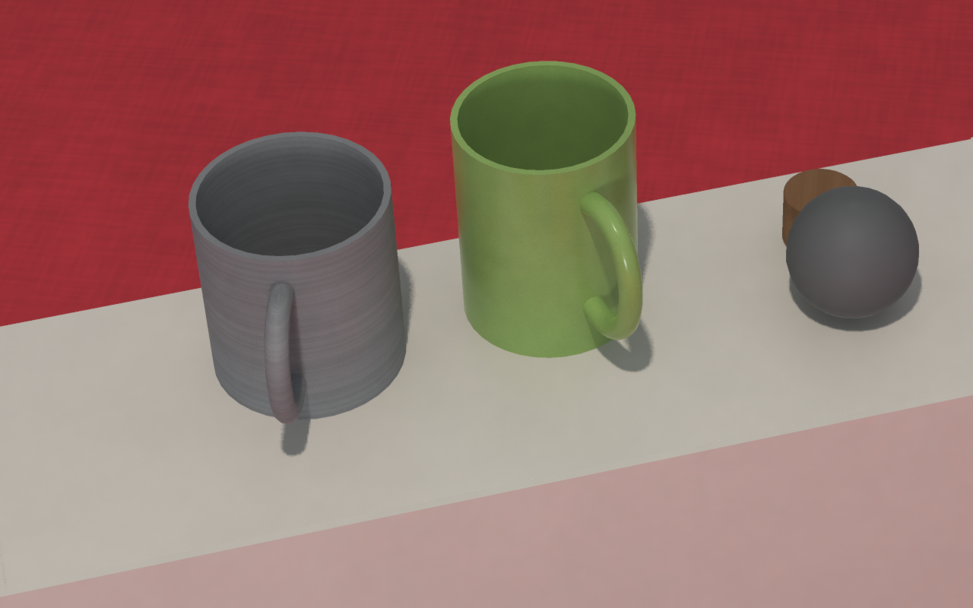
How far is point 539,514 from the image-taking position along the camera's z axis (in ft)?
3.621

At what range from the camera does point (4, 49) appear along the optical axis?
6.710ft

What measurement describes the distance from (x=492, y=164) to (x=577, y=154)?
0.282 feet

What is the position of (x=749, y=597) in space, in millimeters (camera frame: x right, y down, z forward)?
(115, 128, 1169)

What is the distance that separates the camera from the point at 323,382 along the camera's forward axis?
111.5 centimetres

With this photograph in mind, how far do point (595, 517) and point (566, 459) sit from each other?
0.030 metres

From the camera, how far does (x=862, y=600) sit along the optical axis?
1189mm

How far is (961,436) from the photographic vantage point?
1.134 meters

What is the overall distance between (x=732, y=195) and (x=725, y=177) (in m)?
0.665

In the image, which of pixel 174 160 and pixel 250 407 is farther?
pixel 174 160

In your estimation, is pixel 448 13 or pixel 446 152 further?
pixel 448 13

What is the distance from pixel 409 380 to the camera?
1143mm

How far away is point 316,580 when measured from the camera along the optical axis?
1.097 meters

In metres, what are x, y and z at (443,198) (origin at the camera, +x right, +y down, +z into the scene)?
(-0.030, -0.074, 1.884)

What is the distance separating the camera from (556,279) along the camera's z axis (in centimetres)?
111.9

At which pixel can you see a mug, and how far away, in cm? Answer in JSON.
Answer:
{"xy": [549, 223], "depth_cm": 109.9}

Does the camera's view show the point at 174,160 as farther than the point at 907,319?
Yes

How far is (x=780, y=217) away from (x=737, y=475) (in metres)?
0.148
